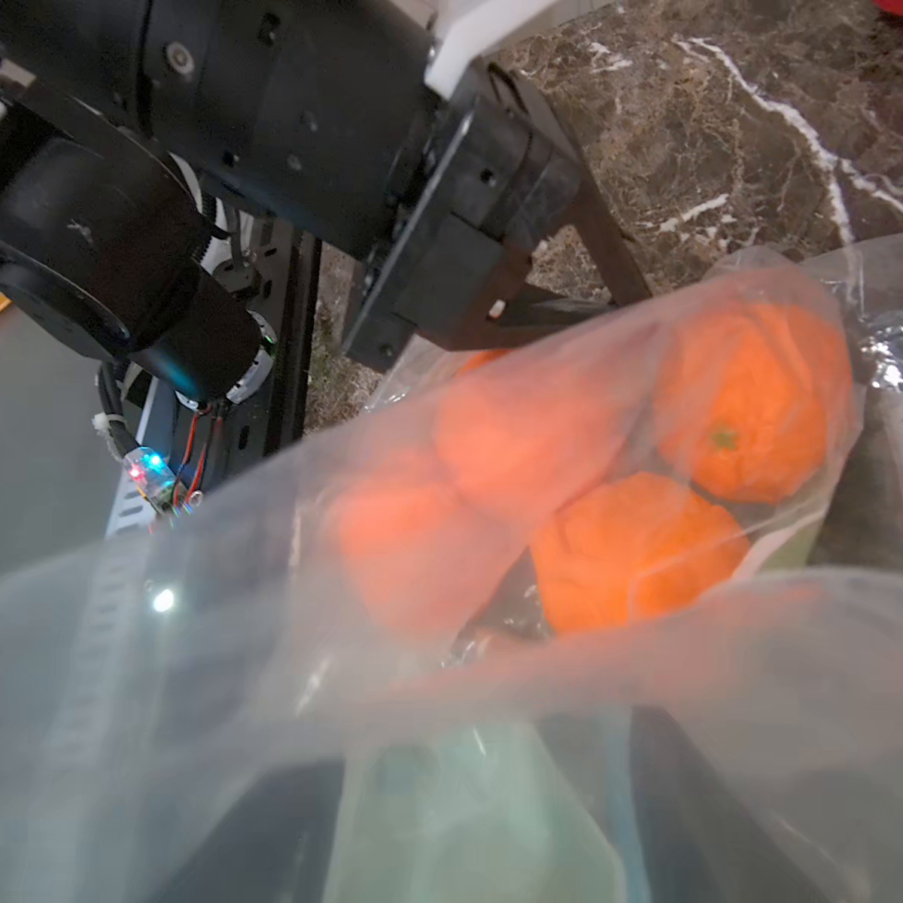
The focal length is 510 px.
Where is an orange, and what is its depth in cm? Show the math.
Pixel: (638, 547)
Edges: (538, 579), (733, 517)
Apparent size = √((733 − 538)² + (579 − 517)²) = 205 px
Actual size ≈ 6.7 cm
Distance from the camera = focal length × actual size ÷ apparent size = 510 × 6.7 ÷ 205 = 16.7 cm
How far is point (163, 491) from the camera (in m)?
0.288
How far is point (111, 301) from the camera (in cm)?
22.2
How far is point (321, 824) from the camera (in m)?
0.199
